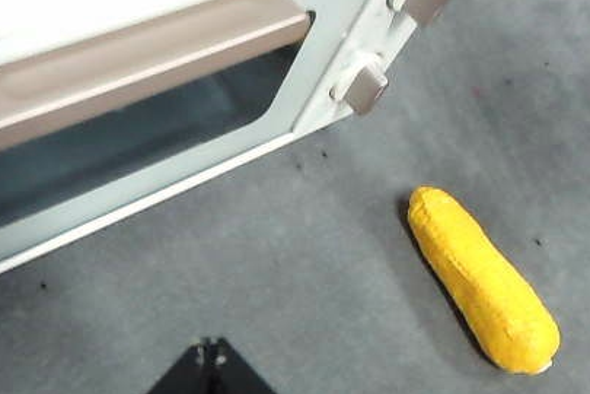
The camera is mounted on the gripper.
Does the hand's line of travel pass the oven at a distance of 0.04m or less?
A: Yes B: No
B: No
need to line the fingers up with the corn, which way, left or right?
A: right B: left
A: right
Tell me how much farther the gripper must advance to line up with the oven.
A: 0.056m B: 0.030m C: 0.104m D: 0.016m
C: 0.104m
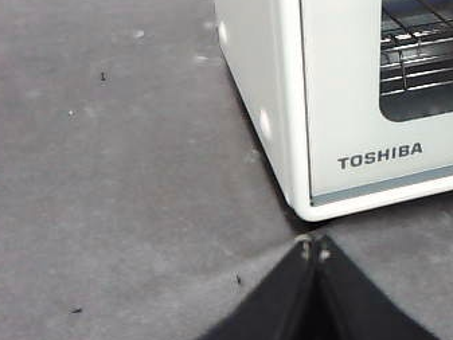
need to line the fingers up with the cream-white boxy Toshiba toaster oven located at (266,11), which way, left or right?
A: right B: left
B: left
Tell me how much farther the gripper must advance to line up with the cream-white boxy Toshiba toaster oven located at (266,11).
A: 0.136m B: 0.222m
A: 0.136m
